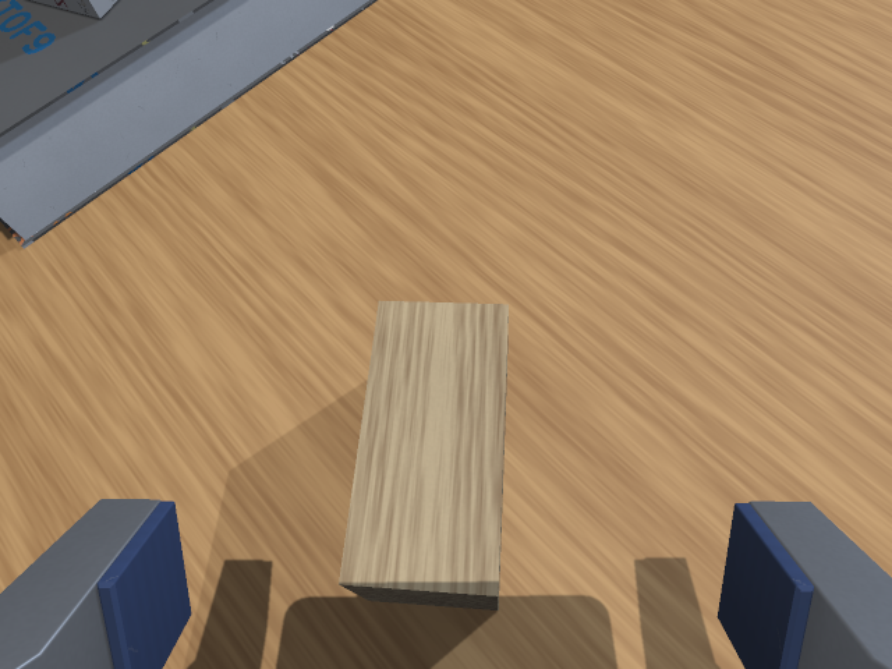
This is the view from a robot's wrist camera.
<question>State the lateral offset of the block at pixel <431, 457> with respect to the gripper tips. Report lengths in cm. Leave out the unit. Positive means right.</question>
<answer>-0.5</answer>
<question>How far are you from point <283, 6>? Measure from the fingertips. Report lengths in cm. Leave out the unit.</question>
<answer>20.2</answer>
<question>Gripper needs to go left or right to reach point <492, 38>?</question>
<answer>right</answer>
